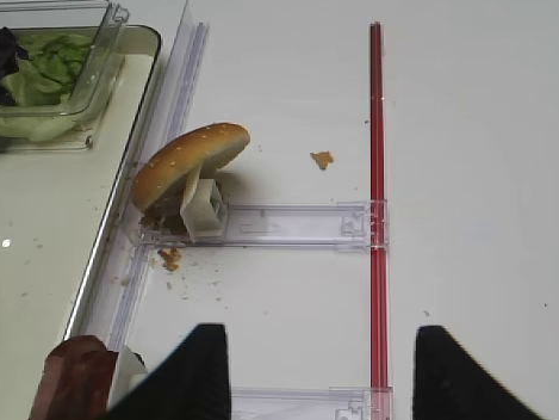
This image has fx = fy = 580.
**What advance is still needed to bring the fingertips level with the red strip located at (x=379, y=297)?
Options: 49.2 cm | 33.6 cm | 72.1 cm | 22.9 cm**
22.9 cm

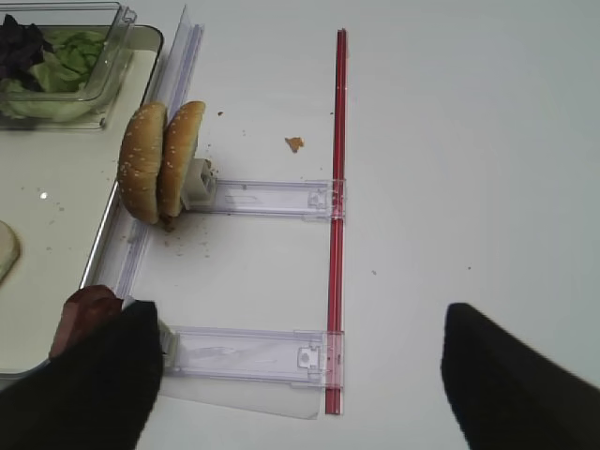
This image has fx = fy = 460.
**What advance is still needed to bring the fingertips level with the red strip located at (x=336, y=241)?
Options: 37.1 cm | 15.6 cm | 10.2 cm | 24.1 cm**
24.1 cm

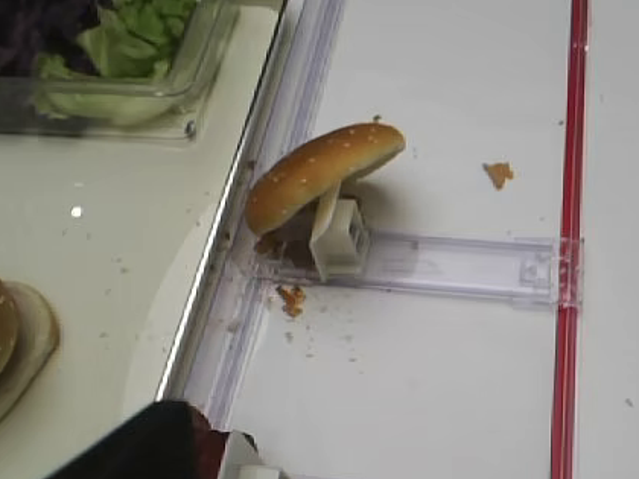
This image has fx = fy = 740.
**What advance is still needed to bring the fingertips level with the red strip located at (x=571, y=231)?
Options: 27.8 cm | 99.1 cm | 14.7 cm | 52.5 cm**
27.8 cm

